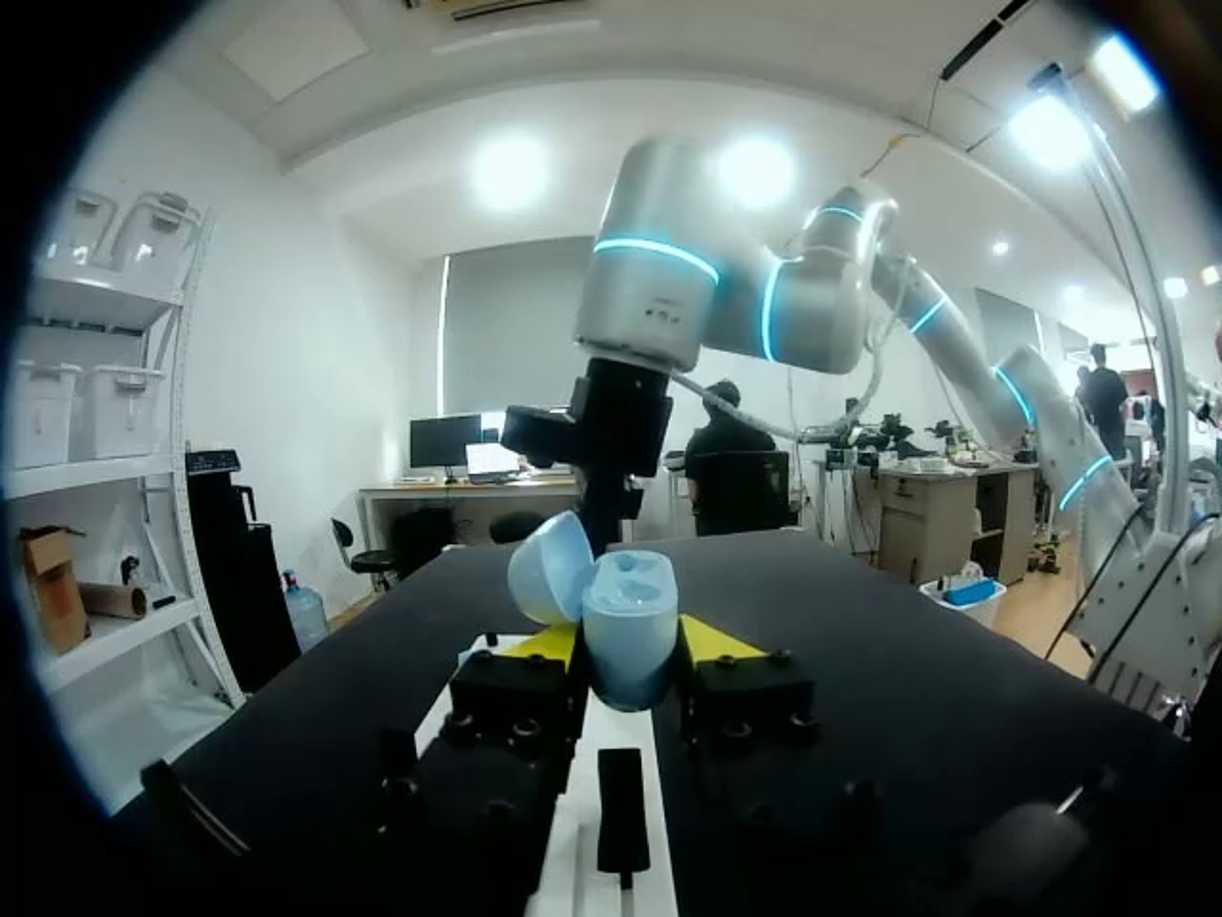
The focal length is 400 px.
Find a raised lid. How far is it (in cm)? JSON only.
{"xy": [548, 568], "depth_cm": 10.8}
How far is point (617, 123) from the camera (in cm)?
144.9
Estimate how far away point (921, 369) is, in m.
2.628
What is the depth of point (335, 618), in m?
1.739
